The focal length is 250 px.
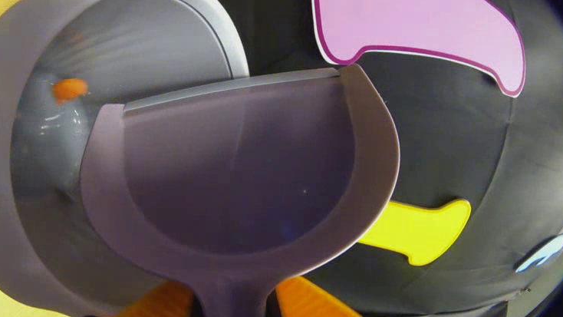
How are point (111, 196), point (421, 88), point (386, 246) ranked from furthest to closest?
point (386, 246)
point (421, 88)
point (111, 196)

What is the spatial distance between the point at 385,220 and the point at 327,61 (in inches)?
11.58

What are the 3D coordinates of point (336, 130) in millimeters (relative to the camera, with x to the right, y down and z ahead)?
(40, -22, 173)

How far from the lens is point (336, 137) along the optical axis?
0.172m

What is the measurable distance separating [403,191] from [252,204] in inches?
11.63

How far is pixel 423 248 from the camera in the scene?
0.374 meters

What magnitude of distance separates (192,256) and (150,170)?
0.256 ft

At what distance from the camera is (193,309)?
0.082 meters

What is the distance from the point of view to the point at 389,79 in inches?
11.59

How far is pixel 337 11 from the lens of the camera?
26.8 cm

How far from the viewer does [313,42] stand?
0.303 m

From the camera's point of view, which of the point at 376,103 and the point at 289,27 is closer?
the point at 376,103

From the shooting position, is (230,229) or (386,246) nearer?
(230,229)

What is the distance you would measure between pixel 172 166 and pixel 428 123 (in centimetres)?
32.8

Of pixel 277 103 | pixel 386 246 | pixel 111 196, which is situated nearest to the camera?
pixel 111 196

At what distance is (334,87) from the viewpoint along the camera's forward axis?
7.28 inches

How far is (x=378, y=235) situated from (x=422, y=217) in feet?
0.280

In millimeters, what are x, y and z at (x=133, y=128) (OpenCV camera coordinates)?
(-116, -28, 168)

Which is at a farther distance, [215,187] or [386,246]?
[386,246]

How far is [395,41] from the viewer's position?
10.46 inches

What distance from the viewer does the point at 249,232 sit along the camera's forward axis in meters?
0.149

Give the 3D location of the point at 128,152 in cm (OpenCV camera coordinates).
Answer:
(-11.6, -0.6, 16.2)

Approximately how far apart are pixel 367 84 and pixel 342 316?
16.1 cm
